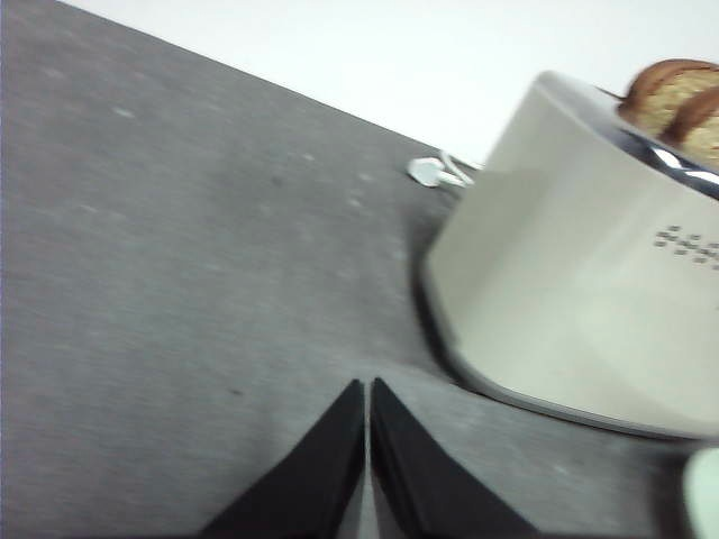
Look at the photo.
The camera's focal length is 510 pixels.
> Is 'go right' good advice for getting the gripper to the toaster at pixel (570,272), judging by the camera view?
Yes
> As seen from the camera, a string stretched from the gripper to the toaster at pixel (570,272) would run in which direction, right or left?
Right
